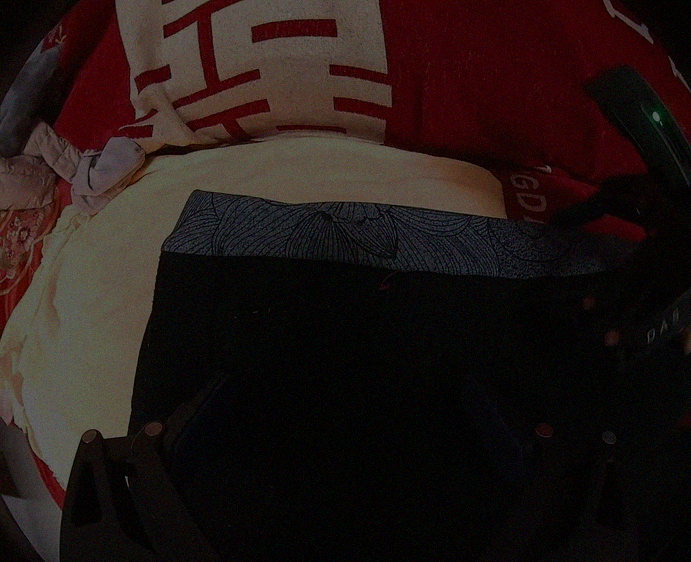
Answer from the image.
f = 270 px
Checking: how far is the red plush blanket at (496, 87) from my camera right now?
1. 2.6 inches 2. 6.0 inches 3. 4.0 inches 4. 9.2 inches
2
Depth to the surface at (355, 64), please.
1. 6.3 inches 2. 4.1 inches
1
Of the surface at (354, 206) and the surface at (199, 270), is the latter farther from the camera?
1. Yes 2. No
2
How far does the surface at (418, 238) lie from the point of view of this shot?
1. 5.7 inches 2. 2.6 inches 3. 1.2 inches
1
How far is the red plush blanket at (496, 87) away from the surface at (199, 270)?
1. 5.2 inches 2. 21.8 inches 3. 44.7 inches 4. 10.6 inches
4
